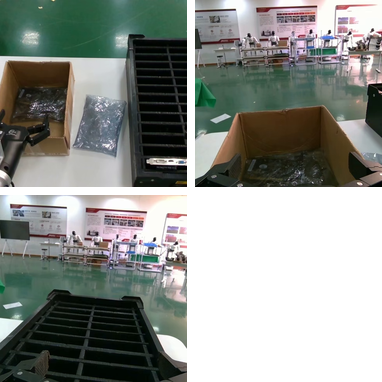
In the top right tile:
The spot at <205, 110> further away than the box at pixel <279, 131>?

yes

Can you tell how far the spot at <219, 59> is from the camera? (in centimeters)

About 594.4 centimeters.

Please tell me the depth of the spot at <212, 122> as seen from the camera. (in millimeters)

Somewhere near 2213 millimeters.

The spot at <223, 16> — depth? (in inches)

I'd say 221.6 inches.

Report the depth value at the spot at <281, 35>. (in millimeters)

That's 6158 millimeters.

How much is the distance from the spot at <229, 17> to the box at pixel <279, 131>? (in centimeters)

639.1 centimeters

